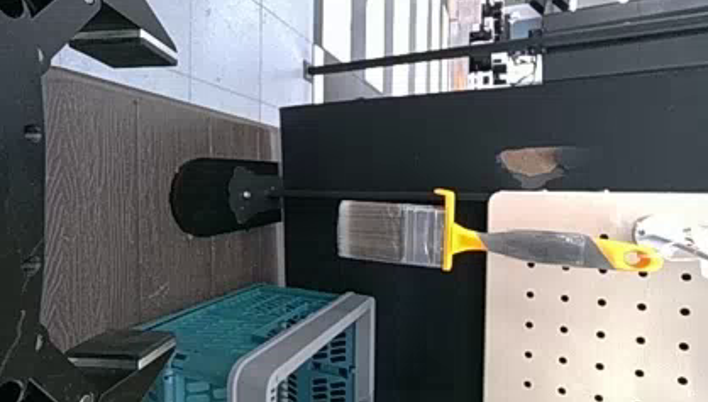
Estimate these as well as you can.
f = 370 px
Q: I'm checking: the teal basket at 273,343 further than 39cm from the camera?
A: no
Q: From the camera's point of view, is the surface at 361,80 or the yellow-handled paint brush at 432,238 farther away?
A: the surface at 361,80
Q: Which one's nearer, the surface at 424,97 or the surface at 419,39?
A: the surface at 424,97
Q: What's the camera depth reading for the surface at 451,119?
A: approximately 40.8cm
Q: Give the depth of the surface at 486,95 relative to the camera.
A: approximately 39.4cm
